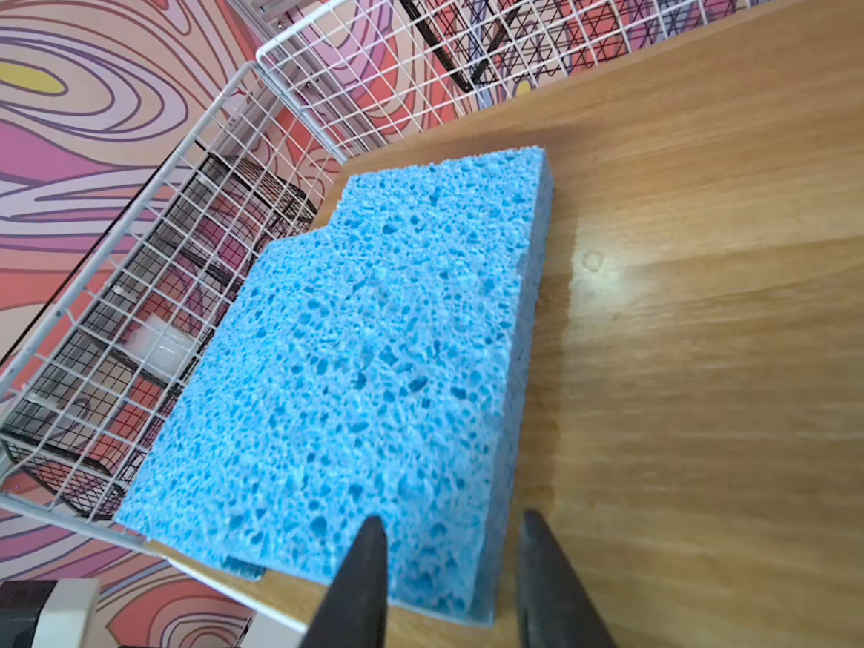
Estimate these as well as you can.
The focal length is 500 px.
Query: Estimate how much forward motion is left before the fingertips draw even with the blue sponge. Answer in centimetres. Roughly is fine. Answer in JSON.
Result: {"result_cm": 5}
Query: Which way should the end effector shift to line up with the blue sponge, left or right? Answer in JSON.
Result: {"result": "left"}
